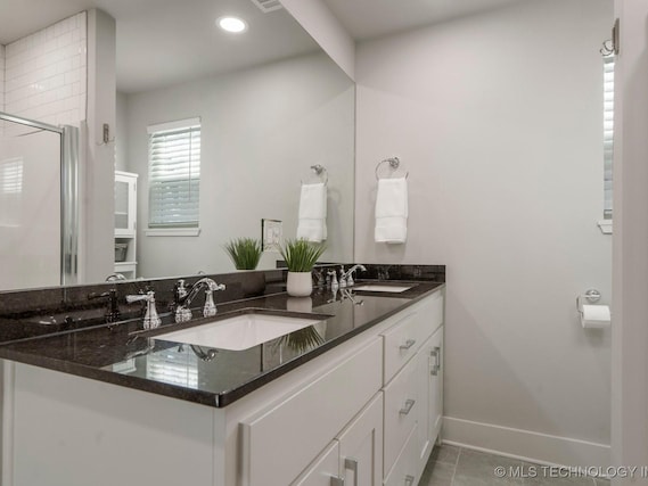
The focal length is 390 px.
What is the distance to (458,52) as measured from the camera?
223cm

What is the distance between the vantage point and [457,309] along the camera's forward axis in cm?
223

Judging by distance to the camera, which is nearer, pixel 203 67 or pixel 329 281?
pixel 203 67

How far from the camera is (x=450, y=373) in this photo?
2235mm

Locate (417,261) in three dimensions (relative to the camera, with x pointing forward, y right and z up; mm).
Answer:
(2343, 573, -111)

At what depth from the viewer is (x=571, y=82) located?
6.43 feet

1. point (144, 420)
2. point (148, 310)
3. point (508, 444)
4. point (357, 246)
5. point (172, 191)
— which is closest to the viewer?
point (144, 420)

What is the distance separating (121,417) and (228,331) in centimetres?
56

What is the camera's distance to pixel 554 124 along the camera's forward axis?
2.00m

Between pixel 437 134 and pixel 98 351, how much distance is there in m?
2.05

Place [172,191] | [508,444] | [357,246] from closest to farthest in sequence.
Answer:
[172,191] < [508,444] < [357,246]

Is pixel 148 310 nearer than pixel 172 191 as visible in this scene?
Yes

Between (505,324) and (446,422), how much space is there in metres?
0.67

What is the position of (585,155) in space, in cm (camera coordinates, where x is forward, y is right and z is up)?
(193, 134, 45)

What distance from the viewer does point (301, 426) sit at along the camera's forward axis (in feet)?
2.53

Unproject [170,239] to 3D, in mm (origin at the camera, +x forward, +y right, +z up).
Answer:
(1363, -533, 12)

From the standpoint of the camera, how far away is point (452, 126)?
2.24 metres

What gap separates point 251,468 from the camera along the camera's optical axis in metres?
0.63

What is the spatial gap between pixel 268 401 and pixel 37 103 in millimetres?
885

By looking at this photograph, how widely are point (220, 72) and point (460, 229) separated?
4.95 ft

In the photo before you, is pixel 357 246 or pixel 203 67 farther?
pixel 357 246

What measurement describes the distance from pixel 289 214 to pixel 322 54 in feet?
3.03

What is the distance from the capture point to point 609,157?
1883mm
